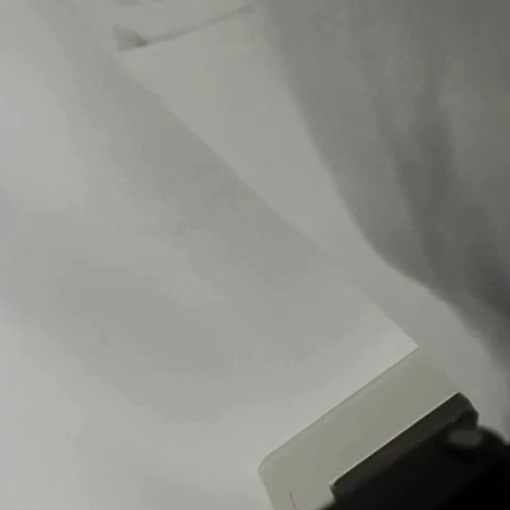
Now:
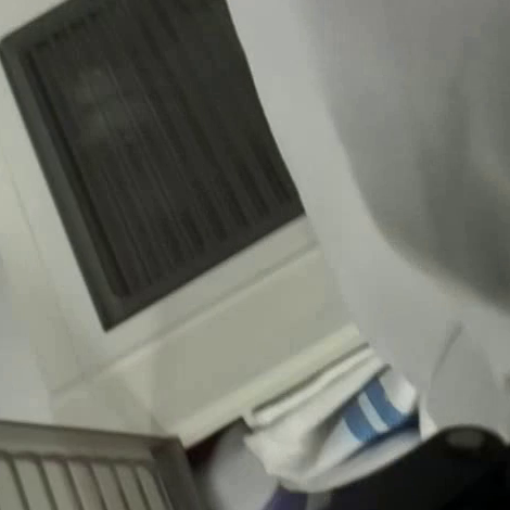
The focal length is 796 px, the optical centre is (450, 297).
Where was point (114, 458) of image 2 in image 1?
out of view
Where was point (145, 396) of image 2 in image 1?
out of view
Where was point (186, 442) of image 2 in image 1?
out of view
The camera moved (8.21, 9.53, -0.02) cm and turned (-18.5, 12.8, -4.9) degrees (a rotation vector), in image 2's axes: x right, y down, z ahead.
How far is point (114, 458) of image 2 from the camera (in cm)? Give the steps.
Match in image 1: out of view, so can't triangulate
Depth: about 33.5 cm
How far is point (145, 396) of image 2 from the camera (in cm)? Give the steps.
Match in image 1: out of view, so can't triangulate
Depth: about 34.5 cm
